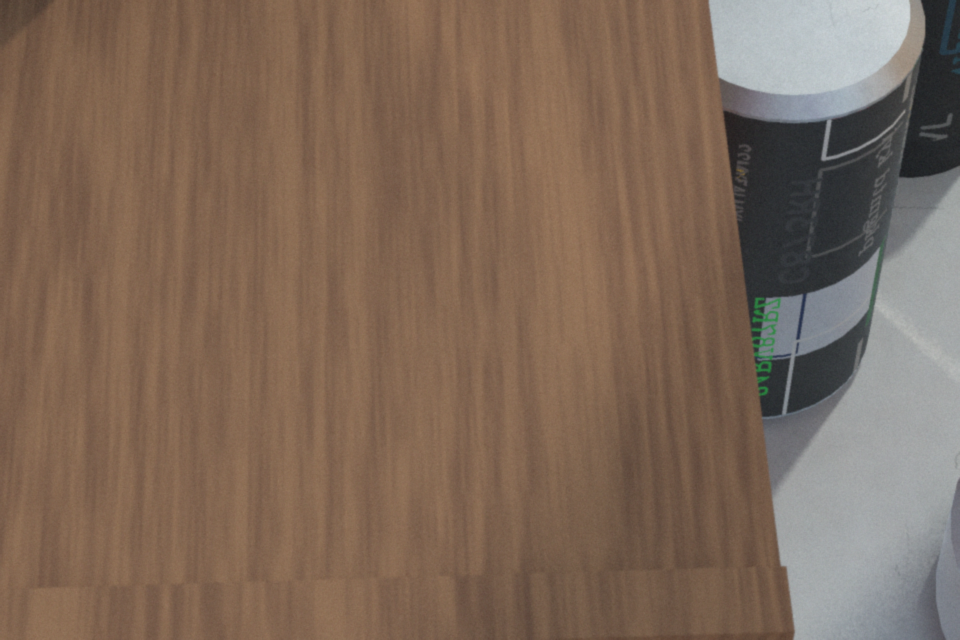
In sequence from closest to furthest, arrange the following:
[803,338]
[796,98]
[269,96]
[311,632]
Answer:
[311,632], [269,96], [796,98], [803,338]

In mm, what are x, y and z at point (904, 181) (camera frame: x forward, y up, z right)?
(785, 38, 118)

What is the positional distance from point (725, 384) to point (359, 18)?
0.231 ft

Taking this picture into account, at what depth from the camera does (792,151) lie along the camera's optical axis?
0.647 metres

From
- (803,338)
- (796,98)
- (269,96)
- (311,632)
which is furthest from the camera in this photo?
(803,338)

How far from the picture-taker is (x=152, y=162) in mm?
333

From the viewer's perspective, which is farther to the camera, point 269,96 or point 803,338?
point 803,338

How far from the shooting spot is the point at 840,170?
657 mm

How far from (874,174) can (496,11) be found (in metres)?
0.331

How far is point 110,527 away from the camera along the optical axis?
301 millimetres

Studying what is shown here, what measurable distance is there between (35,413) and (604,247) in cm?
6.8

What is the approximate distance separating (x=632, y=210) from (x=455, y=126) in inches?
0.96

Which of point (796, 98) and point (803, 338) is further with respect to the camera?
point (803, 338)

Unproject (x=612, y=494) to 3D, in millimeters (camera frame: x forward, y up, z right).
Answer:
(304, -19, 14)

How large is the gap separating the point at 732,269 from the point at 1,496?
3.40 inches

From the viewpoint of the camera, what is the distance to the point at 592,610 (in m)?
0.294

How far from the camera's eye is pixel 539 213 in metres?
0.329

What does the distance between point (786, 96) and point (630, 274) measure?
1.059 ft

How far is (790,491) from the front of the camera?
0.720 m

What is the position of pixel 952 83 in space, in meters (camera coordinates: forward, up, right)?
(0.758, 0.063, 0.127)

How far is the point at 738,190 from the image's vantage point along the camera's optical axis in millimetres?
661

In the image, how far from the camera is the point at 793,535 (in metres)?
0.711

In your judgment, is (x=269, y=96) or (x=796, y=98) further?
(x=796, y=98)
